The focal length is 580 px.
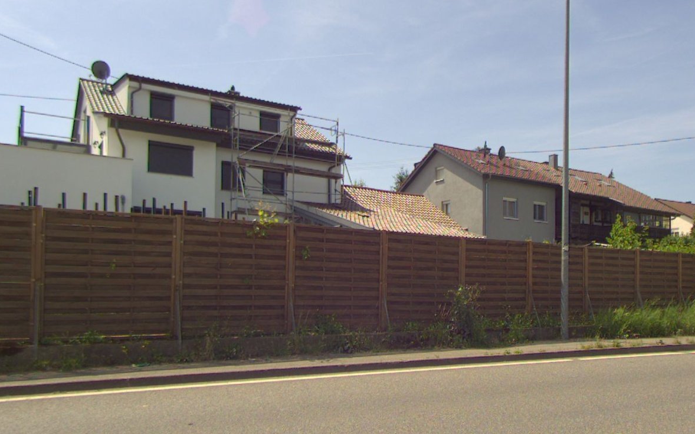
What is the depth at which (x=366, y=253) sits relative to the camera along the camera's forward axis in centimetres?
1076

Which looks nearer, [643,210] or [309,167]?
[309,167]

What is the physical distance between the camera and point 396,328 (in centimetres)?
1059

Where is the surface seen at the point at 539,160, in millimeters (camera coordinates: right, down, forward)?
(14968, -4244, 45164)

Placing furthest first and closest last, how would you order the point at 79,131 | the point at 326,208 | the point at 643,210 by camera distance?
1. the point at 643,210
2. the point at 79,131
3. the point at 326,208

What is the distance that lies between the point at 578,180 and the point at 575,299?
30.1 meters

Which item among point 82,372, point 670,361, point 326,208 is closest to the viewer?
point 82,372

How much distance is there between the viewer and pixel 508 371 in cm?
835

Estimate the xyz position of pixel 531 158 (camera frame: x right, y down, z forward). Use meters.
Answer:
(14.23, -4.34, 44.77)

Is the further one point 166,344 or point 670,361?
point 670,361

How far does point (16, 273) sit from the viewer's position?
26.5 ft

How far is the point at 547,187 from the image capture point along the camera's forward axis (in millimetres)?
39278

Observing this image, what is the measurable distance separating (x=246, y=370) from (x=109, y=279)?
2488 mm

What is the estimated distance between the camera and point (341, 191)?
27396 millimetres

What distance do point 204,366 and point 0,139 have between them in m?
14.0

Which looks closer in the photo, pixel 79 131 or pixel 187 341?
pixel 187 341

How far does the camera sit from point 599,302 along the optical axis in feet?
44.8

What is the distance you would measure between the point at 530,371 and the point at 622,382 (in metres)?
1.27

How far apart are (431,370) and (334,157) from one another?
65.5ft

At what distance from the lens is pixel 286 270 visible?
32.5 ft

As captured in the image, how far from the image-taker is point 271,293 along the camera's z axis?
9777mm

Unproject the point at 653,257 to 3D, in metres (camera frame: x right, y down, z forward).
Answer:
(8.01, 1.01, 14.83)

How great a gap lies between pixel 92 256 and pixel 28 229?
870mm
